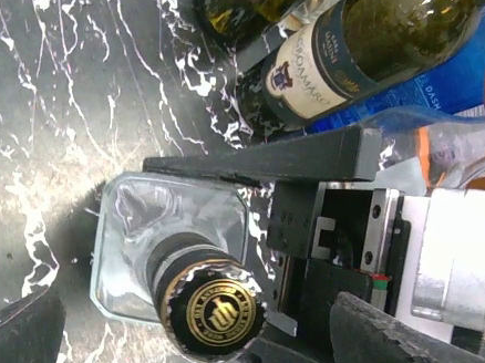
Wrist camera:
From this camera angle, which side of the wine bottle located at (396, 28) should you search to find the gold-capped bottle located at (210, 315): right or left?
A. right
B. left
B

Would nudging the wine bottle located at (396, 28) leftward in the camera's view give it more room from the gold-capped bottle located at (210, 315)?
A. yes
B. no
B

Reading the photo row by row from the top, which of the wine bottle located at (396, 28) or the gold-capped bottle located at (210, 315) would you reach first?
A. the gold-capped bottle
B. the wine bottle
B

